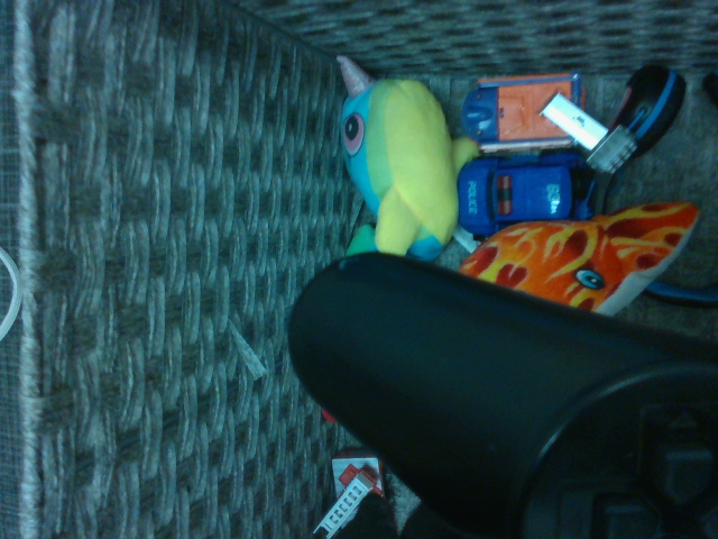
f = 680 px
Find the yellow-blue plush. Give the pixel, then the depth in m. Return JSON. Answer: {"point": [405, 168], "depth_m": 0.518}
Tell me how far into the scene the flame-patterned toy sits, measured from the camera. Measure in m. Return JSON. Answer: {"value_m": 0.463}
